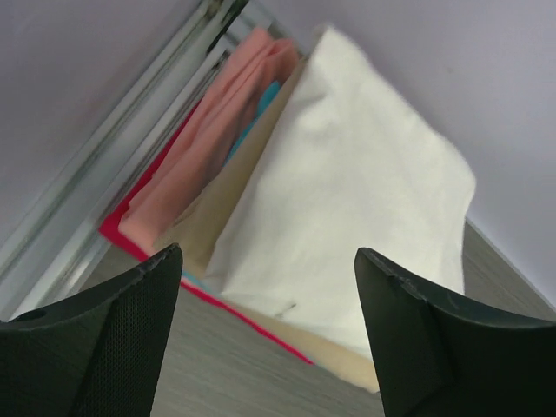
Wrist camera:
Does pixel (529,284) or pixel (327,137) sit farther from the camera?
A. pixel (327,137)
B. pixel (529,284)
B
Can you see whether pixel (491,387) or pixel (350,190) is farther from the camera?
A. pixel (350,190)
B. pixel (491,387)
A
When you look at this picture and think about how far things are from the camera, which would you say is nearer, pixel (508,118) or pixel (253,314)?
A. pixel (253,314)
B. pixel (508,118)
A
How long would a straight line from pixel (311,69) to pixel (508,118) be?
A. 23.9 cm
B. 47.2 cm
A
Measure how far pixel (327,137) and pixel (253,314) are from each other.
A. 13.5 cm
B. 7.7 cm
A
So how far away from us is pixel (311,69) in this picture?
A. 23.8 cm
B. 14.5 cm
A
